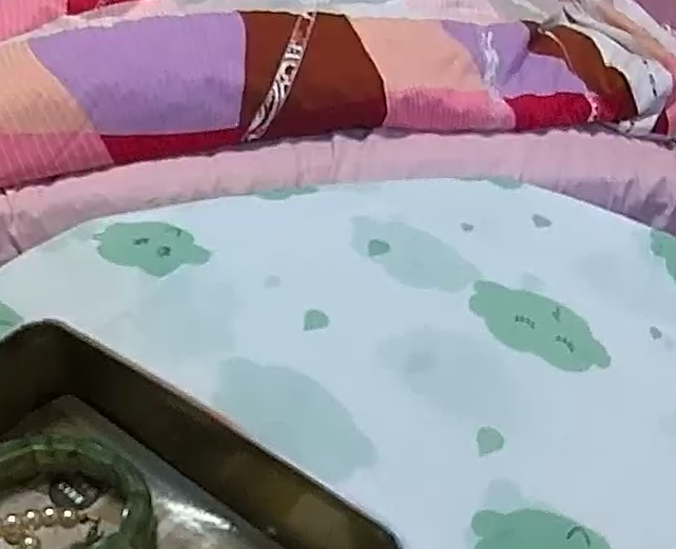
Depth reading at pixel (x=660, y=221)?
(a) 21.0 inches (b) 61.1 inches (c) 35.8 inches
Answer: c
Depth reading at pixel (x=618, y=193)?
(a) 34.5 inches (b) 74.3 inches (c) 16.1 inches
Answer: a
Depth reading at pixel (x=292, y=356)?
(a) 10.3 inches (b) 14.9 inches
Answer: a
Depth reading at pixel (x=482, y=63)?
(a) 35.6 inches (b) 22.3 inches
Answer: a
